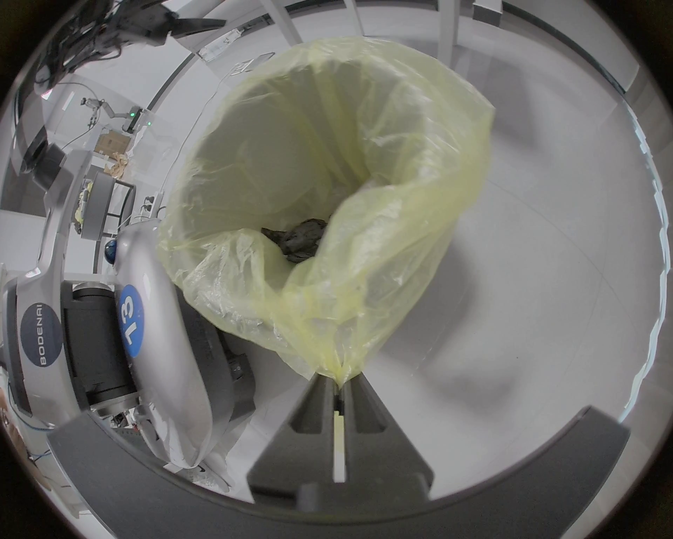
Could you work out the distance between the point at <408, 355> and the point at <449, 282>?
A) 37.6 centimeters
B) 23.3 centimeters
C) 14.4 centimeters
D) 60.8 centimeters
C
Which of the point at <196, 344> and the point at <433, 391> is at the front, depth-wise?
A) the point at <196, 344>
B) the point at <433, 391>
A
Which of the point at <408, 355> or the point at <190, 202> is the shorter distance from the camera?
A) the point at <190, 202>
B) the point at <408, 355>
A
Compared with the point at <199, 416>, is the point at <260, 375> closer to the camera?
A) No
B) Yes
A
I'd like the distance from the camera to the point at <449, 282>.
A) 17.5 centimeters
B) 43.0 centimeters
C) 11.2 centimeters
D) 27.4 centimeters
D
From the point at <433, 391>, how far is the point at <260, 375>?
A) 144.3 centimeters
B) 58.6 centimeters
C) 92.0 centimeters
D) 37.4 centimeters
D
